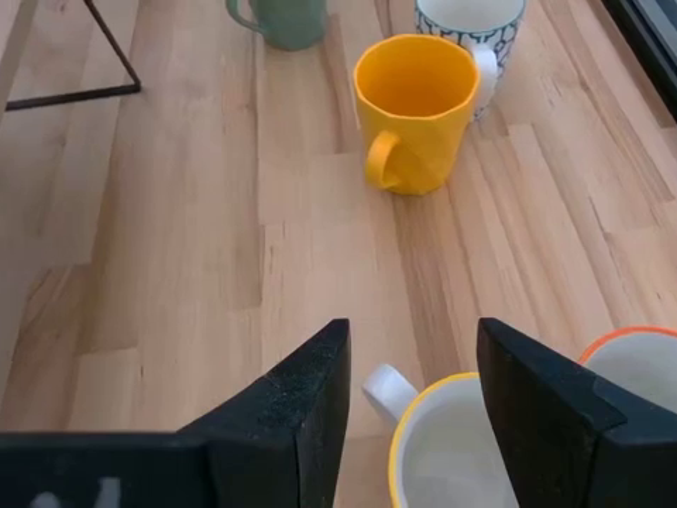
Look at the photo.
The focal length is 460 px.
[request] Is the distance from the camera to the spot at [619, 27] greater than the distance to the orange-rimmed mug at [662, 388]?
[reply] Yes.
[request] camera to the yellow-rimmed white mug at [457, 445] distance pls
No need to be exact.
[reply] 9 inches.
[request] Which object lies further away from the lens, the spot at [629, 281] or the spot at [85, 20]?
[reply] The spot at [85, 20].
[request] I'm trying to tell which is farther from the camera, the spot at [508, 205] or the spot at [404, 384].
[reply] The spot at [508, 205].
